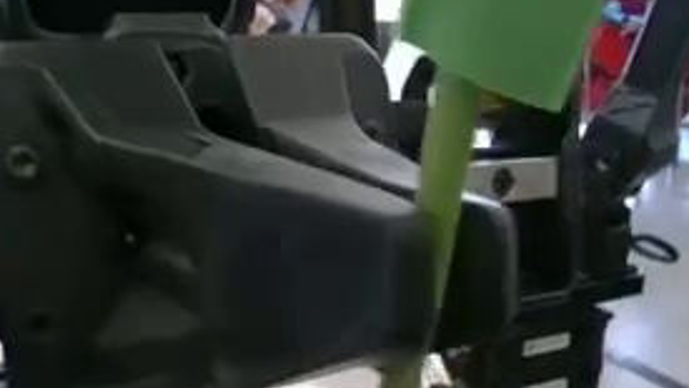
Q: How much depth separates point column 31, row 153 from point column 635, row 78 (m)?
A: About 0.587 m
Q: From the camera's point of view, which is nearer: point column 404, row 364 or point column 194, row 8?
A: Point column 404, row 364
Q: For this image, determine the depth of point column 18, row 103. Measure in m.
A: About 0.124 m
Q: Roughly how far is point column 18, row 103 from point column 194, row 8 in the actual scene (m)?
A: About 0.060 m
Q: Please compute the straight-line distance between point column 635, row 78 and point column 31, row 153. Measure in m.
A: About 0.659 m
Q: Under 0.3 m from the camera, point column 301, row 131? (yes/no)
A: Yes
